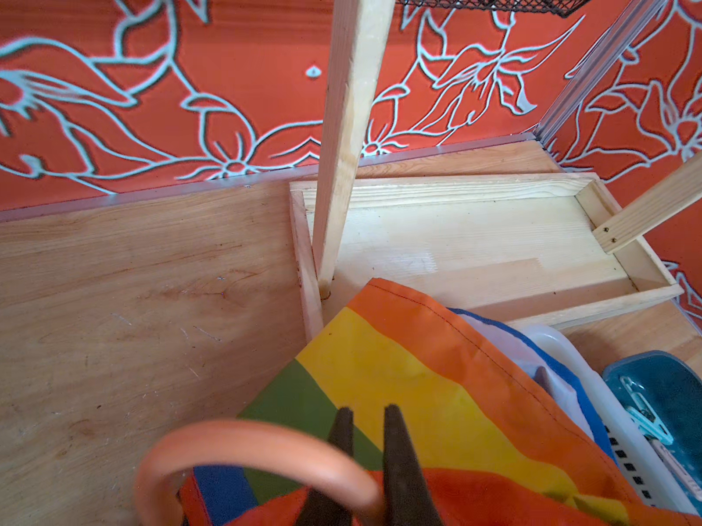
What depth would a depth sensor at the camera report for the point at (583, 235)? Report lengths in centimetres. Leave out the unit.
51

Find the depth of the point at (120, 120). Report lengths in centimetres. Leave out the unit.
34

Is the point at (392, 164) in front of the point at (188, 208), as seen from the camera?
No

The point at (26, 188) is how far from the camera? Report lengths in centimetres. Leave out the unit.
37

